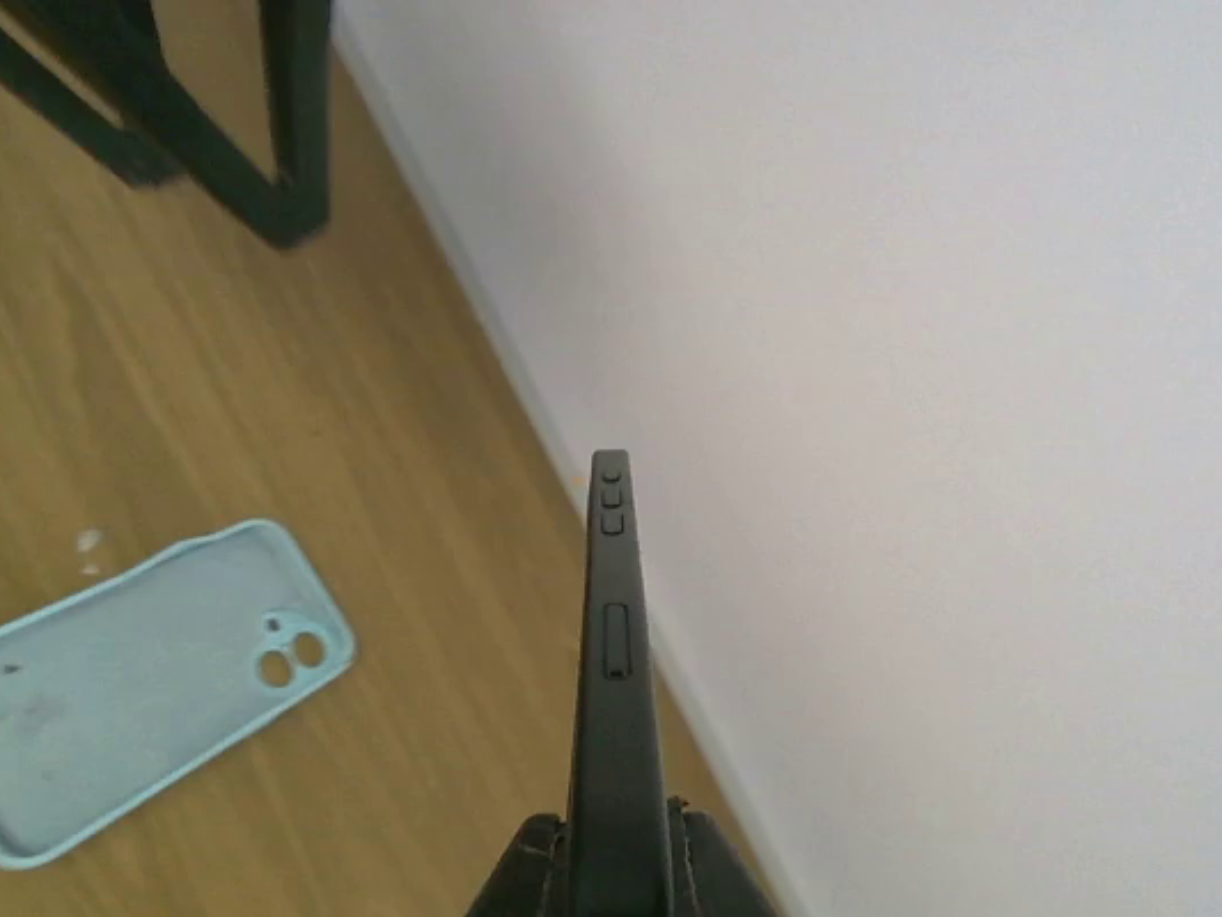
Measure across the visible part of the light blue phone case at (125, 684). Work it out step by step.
Real span ~ 7.6 cm
Edges: (71, 598), (183, 774)
Span in pixels = sqrt((183 - 71)**2 + (774 - 598)**2) = 209 px
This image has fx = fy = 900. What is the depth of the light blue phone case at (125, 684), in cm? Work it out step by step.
Depth = focal length * real span / span in pixels = 900 * 7.6 / 209 = 32.7 cm
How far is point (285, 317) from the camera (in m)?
0.43
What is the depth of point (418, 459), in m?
0.46
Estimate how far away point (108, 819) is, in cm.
30.5
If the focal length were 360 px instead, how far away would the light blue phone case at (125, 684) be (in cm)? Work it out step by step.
Depth = focal length * real span / span in pixels = 360 * 7.6 / 209 = 13.1 cm
